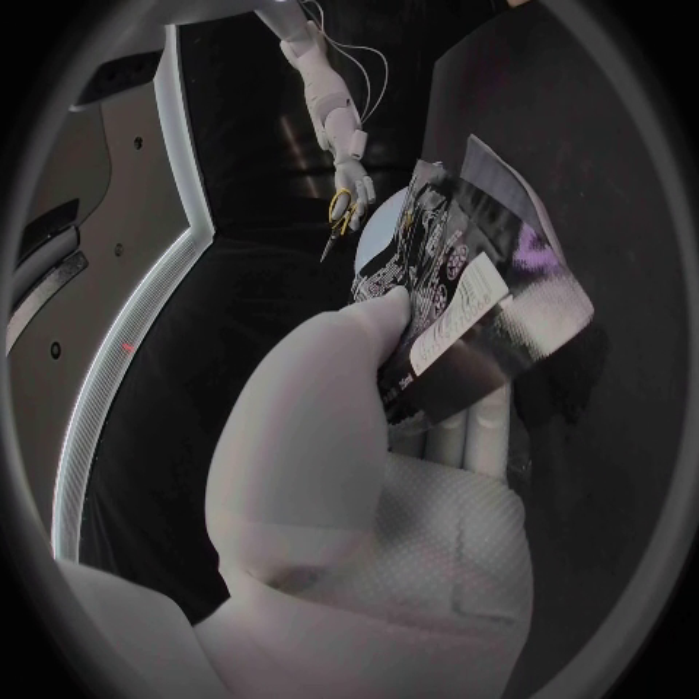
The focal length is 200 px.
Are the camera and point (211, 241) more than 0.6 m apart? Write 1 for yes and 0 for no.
1
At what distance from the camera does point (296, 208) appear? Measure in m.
1.269 m
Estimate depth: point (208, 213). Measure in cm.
119.5 cm
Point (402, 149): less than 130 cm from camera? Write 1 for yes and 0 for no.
1
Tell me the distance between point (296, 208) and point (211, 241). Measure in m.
0.772 m
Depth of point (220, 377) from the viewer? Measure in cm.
77.5 cm
